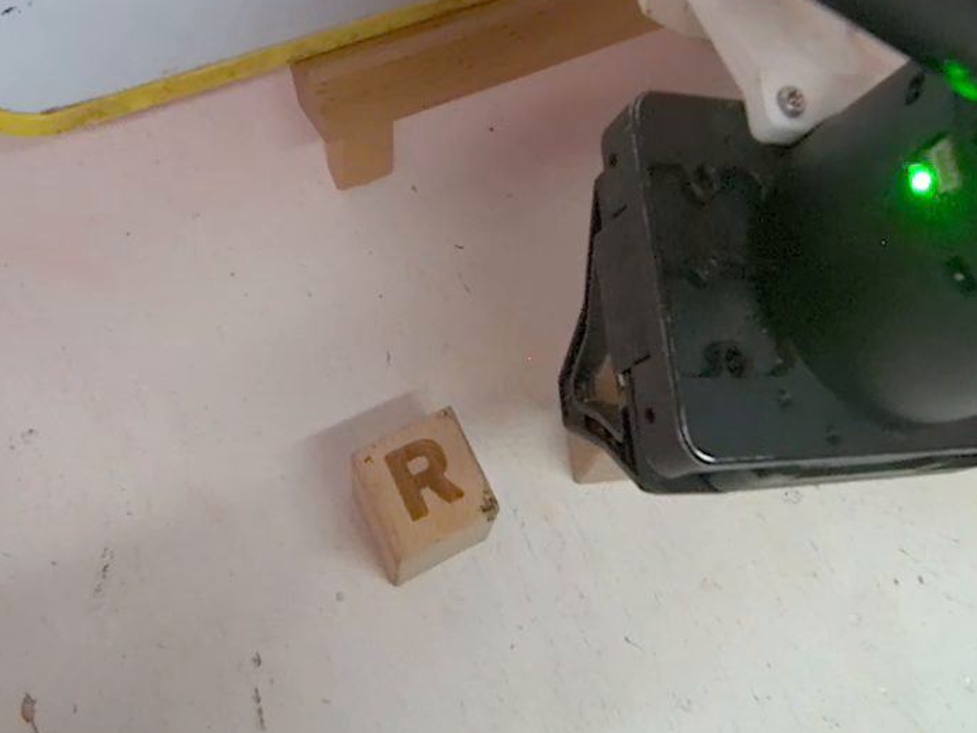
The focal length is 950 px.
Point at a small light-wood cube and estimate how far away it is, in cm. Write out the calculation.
Pixel: (425, 501)
Edge pixels: (390, 433), (451, 554)
Apparent size = √((451 − 390)² + (554 − 433)²) = 136 px
True size ≈ 3.2 cm
Depth = focal length × true size / apparent size = 950 × 3.2 / 136 = 22.4 cm
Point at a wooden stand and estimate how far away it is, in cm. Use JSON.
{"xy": [576, 14], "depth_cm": 28.1}
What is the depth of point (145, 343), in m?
0.280
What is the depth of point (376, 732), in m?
0.244
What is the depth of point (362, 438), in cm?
27.6
